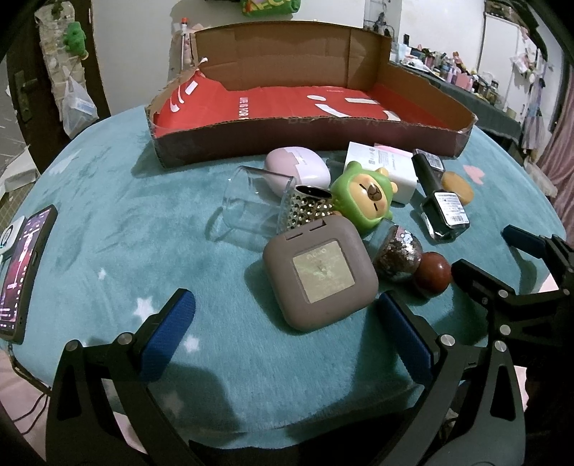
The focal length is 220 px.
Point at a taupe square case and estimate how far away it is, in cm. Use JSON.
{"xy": [319, 274], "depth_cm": 9.6}
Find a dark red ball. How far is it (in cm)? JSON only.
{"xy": [432, 274], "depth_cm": 9.7}
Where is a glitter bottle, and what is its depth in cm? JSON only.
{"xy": [398, 254], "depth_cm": 10.3}
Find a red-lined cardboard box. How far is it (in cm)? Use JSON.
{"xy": [305, 104], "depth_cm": 28.6}
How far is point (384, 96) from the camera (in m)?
0.33
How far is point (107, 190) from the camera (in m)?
0.17
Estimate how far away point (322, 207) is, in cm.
11.5
